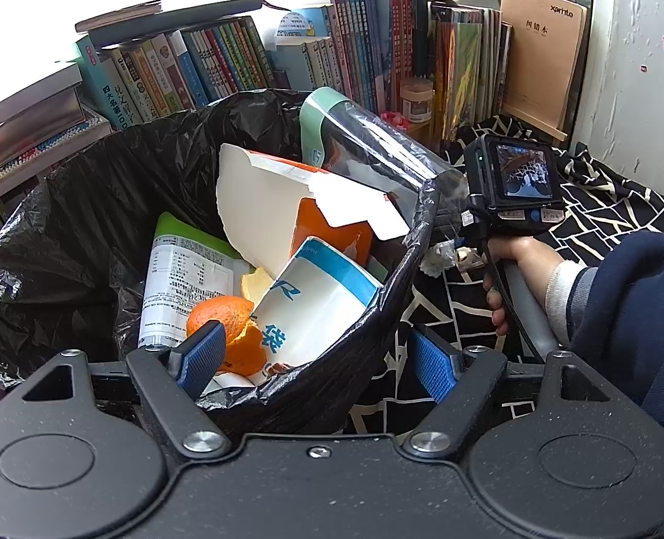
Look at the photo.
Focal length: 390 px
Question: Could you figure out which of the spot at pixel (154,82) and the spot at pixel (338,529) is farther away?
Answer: the spot at pixel (154,82)

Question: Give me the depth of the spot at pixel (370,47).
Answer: 0.509 metres

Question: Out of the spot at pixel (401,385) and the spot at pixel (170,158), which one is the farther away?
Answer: the spot at pixel (401,385)

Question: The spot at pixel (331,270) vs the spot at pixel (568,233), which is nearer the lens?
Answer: the spot at pixel (331,270)

